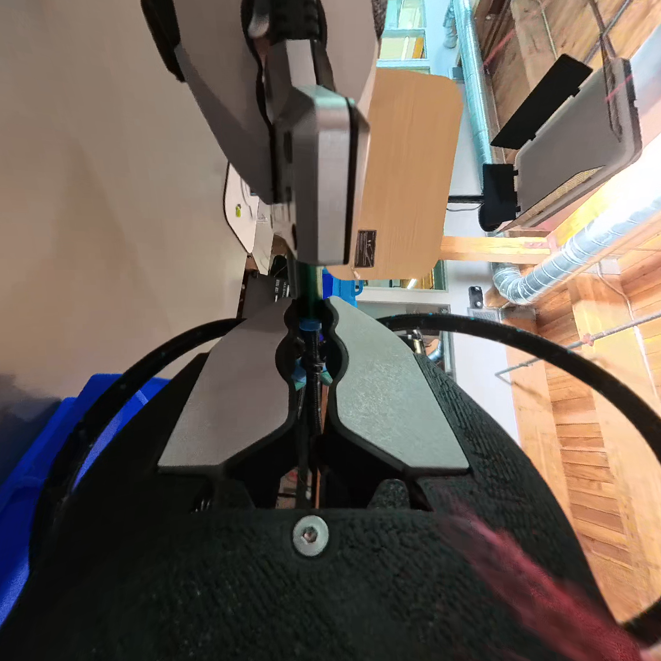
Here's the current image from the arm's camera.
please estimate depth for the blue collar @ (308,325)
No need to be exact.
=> It's 123 millimetres away.
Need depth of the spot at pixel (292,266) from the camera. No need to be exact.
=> Estimated at 119 millimetres.
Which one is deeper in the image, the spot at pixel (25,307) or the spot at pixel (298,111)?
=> The farther one is the spot at pixel (25,307).
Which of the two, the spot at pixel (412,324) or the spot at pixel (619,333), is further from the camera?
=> I'd go with the spot at pixel (619,333).
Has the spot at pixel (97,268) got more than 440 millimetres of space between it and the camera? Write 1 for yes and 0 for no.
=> 0
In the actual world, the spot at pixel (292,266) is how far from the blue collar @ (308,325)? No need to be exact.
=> Best guess: 24 millimetres.
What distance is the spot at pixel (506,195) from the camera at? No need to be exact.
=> I'd estimate 816 millimetres.
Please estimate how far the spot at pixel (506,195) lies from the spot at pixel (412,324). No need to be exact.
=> I get 881 millimetres.
